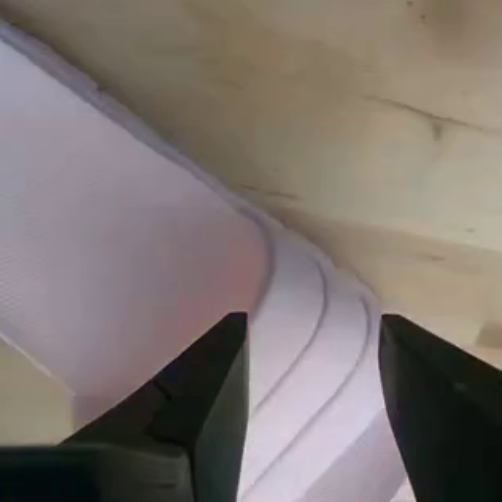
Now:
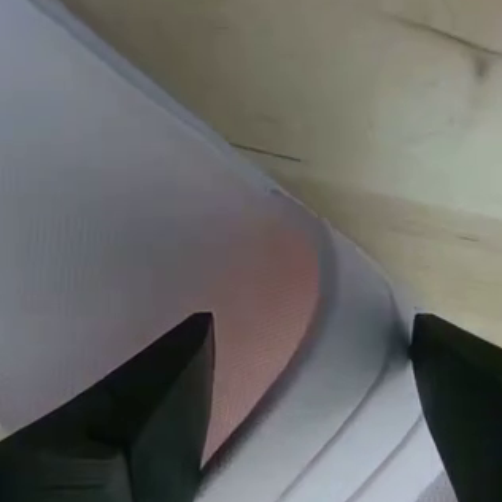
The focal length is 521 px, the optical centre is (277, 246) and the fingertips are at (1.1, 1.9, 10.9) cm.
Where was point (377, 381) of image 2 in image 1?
[352, 371]
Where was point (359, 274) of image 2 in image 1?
[337, 284]
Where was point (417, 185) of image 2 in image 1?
[387, 215]
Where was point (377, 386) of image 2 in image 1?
[352, 375]
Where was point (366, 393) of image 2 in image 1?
[343, 380]
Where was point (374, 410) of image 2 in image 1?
[348, 395]
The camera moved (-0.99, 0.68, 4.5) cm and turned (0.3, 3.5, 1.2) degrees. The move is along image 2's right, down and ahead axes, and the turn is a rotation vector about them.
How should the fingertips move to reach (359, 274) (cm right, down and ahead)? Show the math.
Same point in image 1: (337, 284)
Lens distortion: small
Corrected for the turn = (337, 284) rotated by (-0.3, -3.5, -1.2) degrees = (306, 286)
Parallax in x = 306 − 359 = -53 px
Pixels from centre = 306 − 277 = 29 px
Depth = (focal length × move right − pixels from centre × move ahead) ÷ parallax = (521 × (-0.99) − 29 × 4.5) ÷ (-53) = (-515.79 − 130.5) ÷ (-53) = -646.29 ÷ (-53) = 12.2 cm
Right of the camera = (x − centre x) × depth ÷ focal length = (359 − 277) × 12.2 ÷ 521 = 1.9 cm
Down from the camera = (y − centre y) × depth ÷ focal length = (274 − 246) × 12.2 ÷ 521 = 0.7 cm
Offset = (right, down, depth) − fingertips = (1.9, 0.7, 12.2) − (1.1, 1.9, 10.9) = (0.8, -1.2, 1.3) cm
Between the fingers? no
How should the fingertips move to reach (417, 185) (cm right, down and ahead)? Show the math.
Same point in image 1: (387, 215)
Lens distortion: small
Corrected for the turn = (387, 215) rotated by (-0.3, -3.5, -1.2) degrees = (353, 216)
Parallax in x = 353 − 417 = -64 px
Pixels from centre = 353 − 277 = 76 px
Depth = (focal length × move right − pixels from centre × move ahead) ÷ parallax = (521 × (-0.99) − 76 × 4.5) ÷ (-64) = (-515.79 − 342) ÷ (-64) = -857.79 ÷ (-64) = 13.4 cm
Right of the camera = (x − centre x) × depth ÷ focal length = (417 − 277) × 13.4 ÷ 521 = 3.6 cm
Down from the camera = (y − centre y) × depth ÷ focal length = (185 − 246) × 13.4 ÷ 521 = -1.6 cm
Offset = (right, down, depth) − fingertips = (3.6, -1.6, 13.4) − (1.1, 1.9, 10.9) = (2.5, -3.5, 2.5) cm
Between the fingers? no
